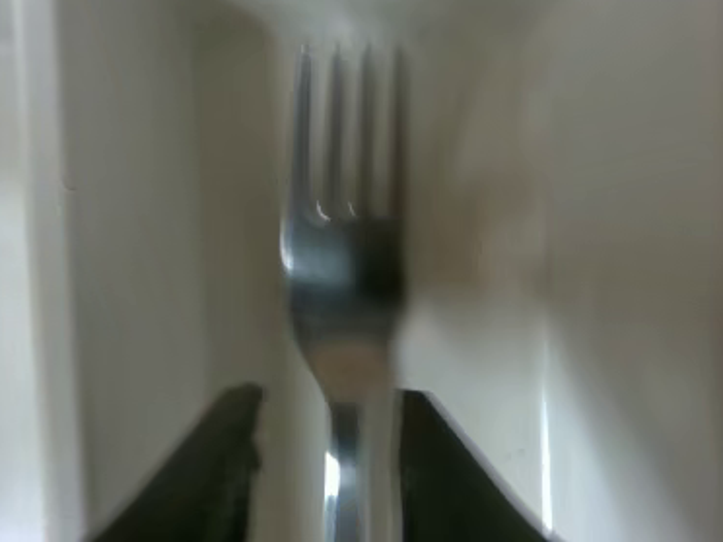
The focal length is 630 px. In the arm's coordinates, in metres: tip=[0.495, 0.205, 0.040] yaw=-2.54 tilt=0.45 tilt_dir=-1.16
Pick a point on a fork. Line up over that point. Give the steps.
Fork: at (339, 232)
Where the gripper would land: (302, 357)
Error right in the picture ≈ 0.007 m
Error up in the picture ≈ 0.027 m
Picture right, in the arm's axes = (cos(yaw), sin(yaw)) = (cos(-2.54), sin(-2.54)) = (-0.824, -0.566)
Picture up, in the arm's axes = (-sin(yaw), cos(yaw)) = (0.566, -0.824)
Move = error right × picture right + error up × picture up = 0.007 × (-0.824, -0.566) + 0.027 × (0.566, -0.824) = (0.010, -0.026) m
New position = tip + move = (0.495, 0.205) + (0.010, -0.026) = (0.505, 0.179) m
Length of the move = √(0.010² + (-0.026)²) = 0.028 m
Already lined up (within 0.02 m)? 0.028 ≥ 0.02, so no
